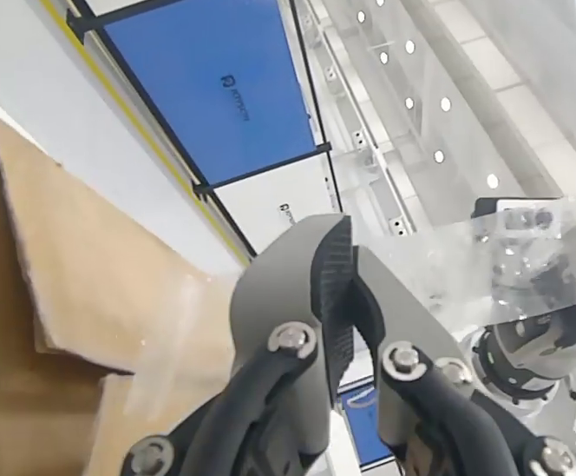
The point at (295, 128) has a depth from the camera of 3.08 meters.
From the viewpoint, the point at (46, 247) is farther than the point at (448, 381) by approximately 0.10 meters.
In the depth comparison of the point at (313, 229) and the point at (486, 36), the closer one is the point at (313, 229).
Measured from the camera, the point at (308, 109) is 2.96 meters away.
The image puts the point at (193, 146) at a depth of 3.09 meters.
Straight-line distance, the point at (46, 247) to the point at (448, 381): 0.16 meters.
